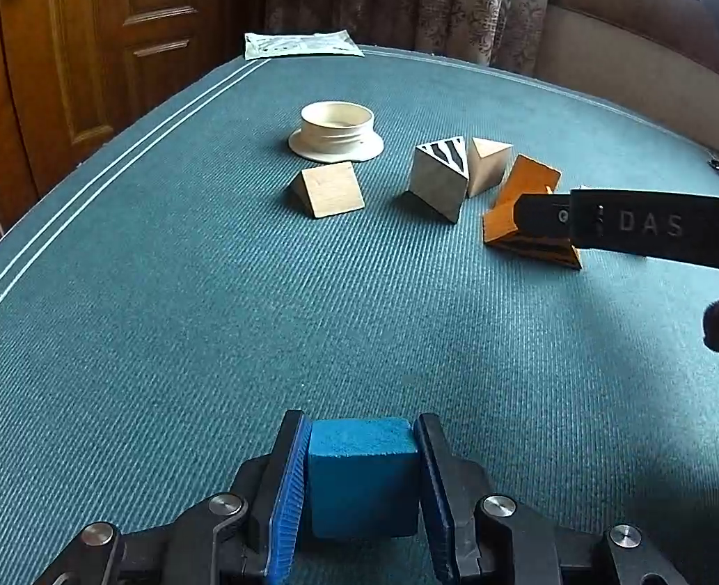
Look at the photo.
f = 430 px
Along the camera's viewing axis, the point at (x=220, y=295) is 7.0 in out.
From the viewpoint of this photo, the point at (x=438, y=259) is 8.1 in away.
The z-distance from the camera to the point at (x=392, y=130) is 12.4 in.
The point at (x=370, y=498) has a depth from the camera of 4.0 in.
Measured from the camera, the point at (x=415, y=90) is 15.4 in away.
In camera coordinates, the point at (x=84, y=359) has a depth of 5.8 in.
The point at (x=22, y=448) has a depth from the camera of 4.5 in.
